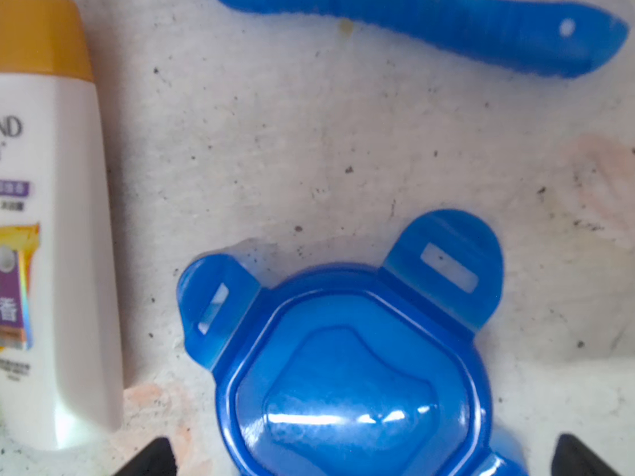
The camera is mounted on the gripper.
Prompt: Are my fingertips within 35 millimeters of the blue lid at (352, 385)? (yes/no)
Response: Yes

